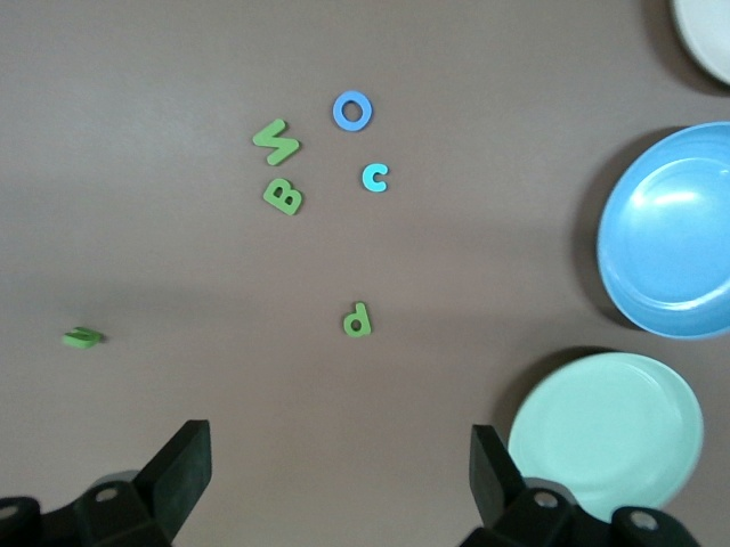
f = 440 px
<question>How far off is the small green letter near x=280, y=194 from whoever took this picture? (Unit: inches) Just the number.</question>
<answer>16.0</answer>
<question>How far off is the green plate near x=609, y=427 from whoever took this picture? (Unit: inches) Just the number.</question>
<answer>18.6</answer>
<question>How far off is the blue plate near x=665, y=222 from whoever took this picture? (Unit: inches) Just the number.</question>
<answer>16.6</answer>
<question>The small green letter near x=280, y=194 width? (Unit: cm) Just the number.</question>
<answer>3.4</answer>
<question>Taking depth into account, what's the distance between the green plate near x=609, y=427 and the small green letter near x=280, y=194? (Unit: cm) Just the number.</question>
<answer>42.2</answer>
